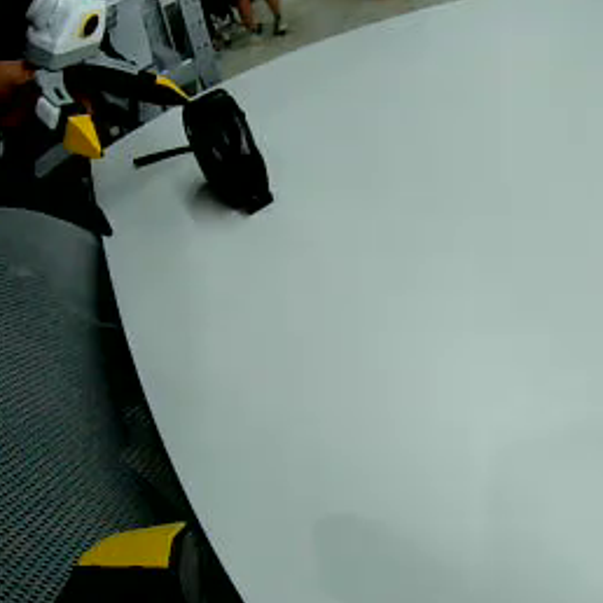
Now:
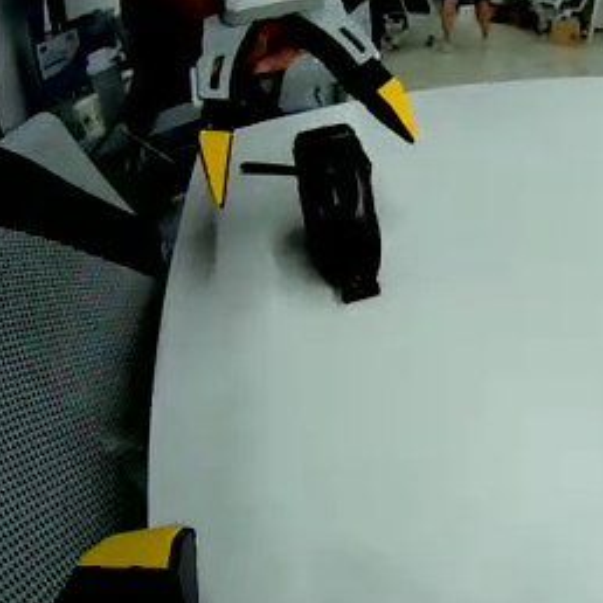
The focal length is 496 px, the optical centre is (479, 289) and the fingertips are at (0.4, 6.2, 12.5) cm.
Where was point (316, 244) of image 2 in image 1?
[215, 182]
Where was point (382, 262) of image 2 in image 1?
[270, 183]
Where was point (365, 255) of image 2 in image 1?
[257, 180]
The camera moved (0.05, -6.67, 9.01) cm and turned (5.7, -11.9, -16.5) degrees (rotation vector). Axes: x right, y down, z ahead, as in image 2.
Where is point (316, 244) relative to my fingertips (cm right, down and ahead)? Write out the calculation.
In image 1: (215, 182)
Lens distortion: too large to triangulate
Depth ≈ 30.2 cm
Right of the camera ≈ -10.3 cm
Down from the camera ≈ -2.9 cm
Offset = (right, down, depth) - fingertips = (-10.3, -2.9, 30.2) - (0.4, 6.2, 12.5) = (-10.7, -9.1, 17.7) cm
Between the fingers? no
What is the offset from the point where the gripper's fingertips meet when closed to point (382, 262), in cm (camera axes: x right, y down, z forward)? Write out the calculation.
In image 1: (270, 183)
Lens distortion: too large to triangulate
Depth ≈ 32.0 cm
Right of the camera ≈ -6.4 cm
Down from the camera ≈ -1.8 cm
Offset = (right, down, depth) - fingertips = (-6.4, -1.8, 32.0) - (0.4, 6.2, 12.5) = (-6.8, -8.0, 19.5) cm
Between the fingers? no
